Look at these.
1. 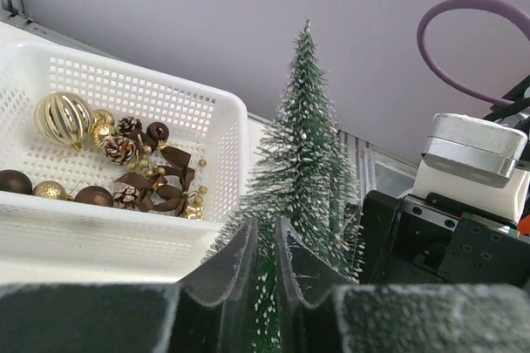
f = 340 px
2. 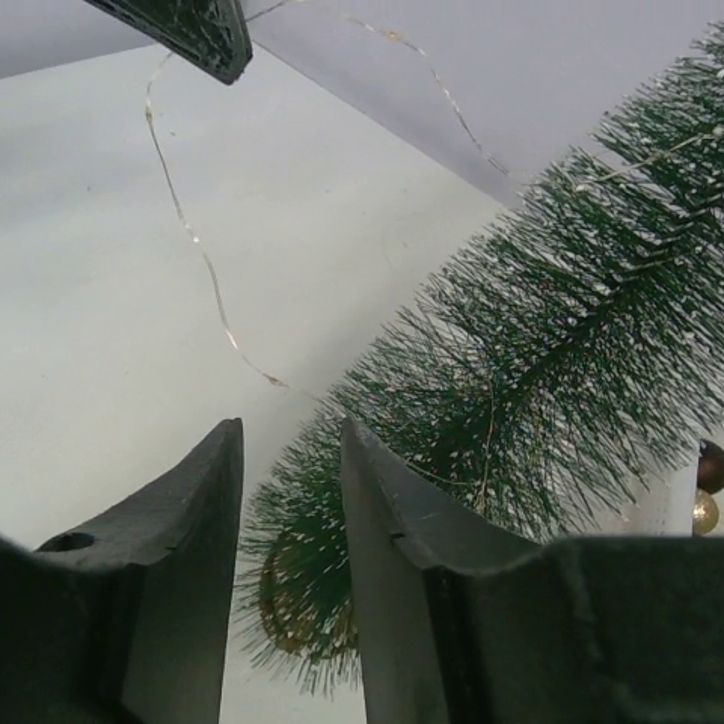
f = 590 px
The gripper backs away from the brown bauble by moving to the left.
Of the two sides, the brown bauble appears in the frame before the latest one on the left.
